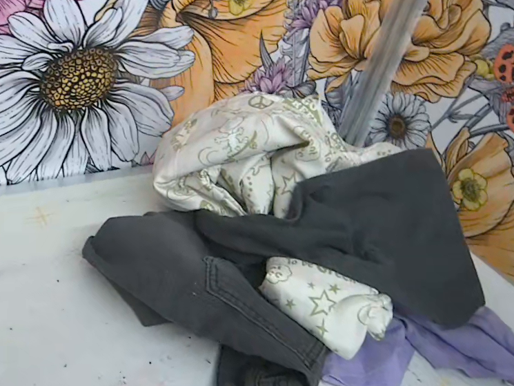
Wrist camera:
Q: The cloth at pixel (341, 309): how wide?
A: 58 millimetres.
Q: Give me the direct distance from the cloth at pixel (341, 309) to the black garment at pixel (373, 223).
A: 148 millimetres.
